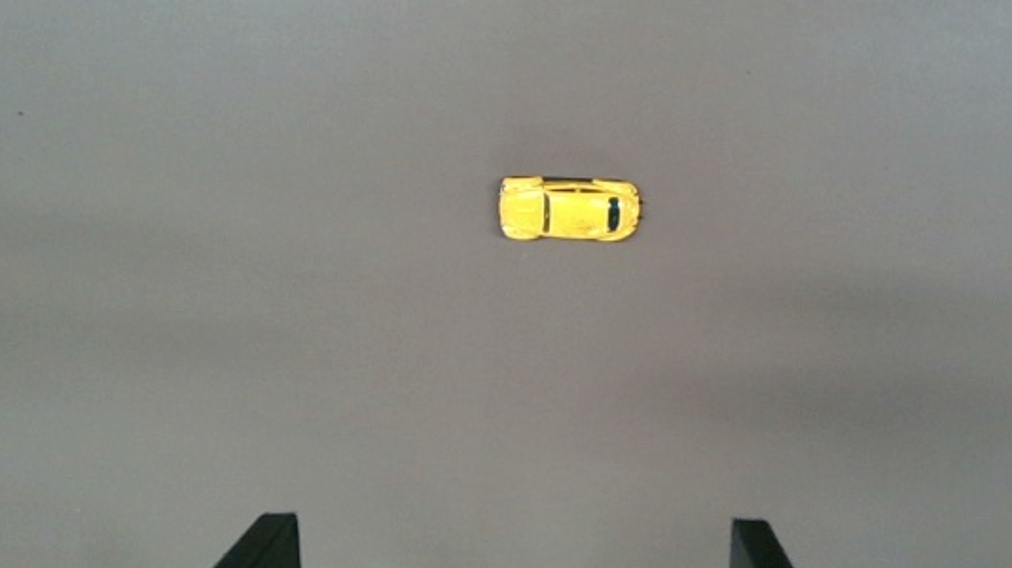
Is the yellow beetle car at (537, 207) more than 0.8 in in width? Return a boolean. true
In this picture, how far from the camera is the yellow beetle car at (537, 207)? 54.1 cm
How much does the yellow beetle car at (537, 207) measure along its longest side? 10.5 cm
